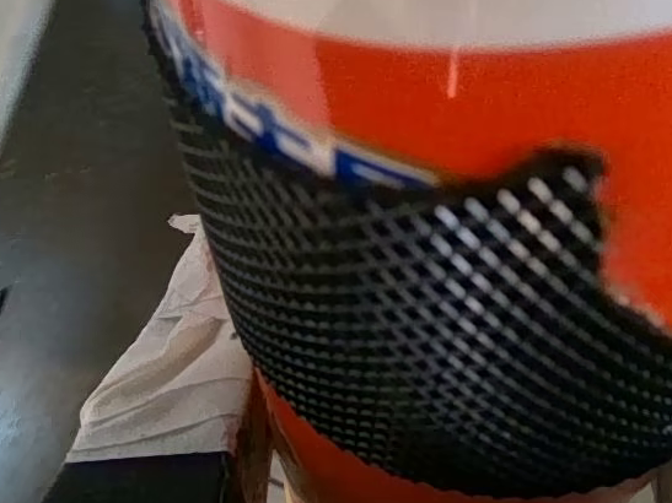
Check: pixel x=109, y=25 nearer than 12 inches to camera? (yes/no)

No

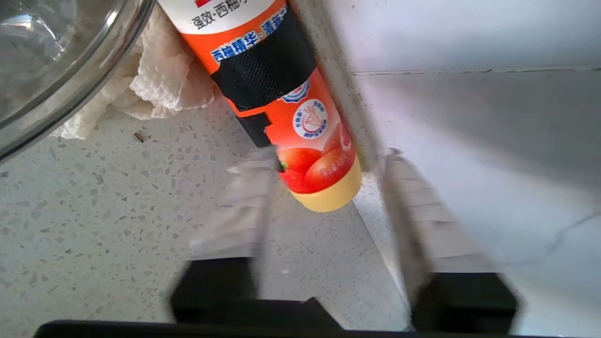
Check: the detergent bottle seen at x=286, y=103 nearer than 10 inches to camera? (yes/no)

Yes

